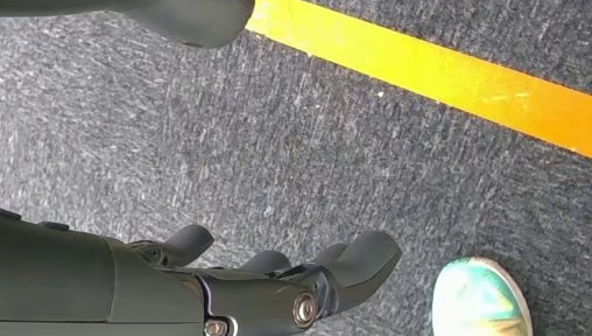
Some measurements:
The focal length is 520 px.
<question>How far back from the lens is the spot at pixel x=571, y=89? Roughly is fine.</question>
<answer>19 inches</answer>
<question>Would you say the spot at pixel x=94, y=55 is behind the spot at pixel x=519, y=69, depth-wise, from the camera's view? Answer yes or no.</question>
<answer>Yes</answer>
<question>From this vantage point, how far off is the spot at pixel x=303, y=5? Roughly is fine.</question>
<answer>23 inches</answer>
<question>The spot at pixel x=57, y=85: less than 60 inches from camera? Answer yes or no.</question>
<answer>Yes</answer>
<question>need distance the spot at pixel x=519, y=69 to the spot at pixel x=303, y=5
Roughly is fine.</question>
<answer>9 inches</answer>
